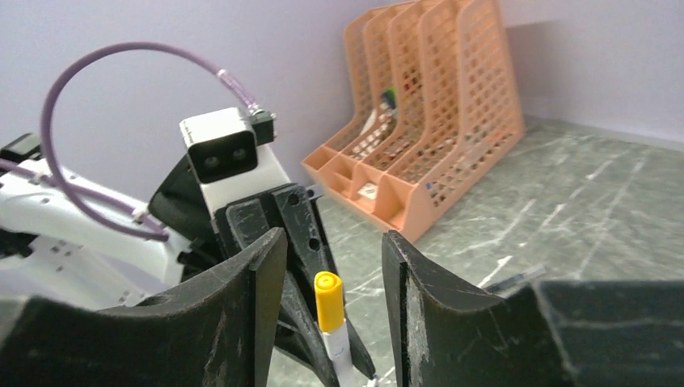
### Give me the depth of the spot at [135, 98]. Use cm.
Looks like 66.6 centimeters.

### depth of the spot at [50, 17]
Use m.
That's 0.572 meters.

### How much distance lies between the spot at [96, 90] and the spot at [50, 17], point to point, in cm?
About 12.2 centimeters apart.

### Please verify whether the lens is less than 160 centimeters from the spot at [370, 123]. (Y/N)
Y

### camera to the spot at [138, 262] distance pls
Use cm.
Roughly 34.4 centimeters from the viewpoint.

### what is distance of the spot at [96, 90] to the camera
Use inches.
The depth is 24.9 inches.

